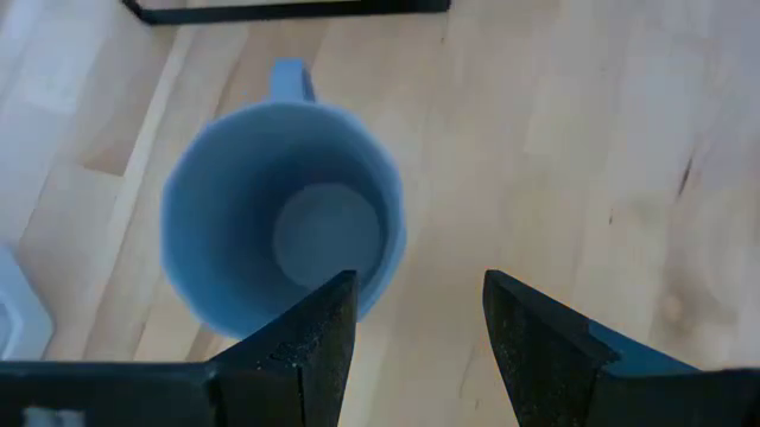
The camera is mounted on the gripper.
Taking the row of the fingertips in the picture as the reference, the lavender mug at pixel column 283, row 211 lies above it.
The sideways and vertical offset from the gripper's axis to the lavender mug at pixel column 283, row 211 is 7.1 centimetres left and 2.0 centimetres down.
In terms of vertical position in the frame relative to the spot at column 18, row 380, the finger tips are further up.
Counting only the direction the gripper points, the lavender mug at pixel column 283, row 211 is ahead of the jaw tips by 12.1 centimetres.
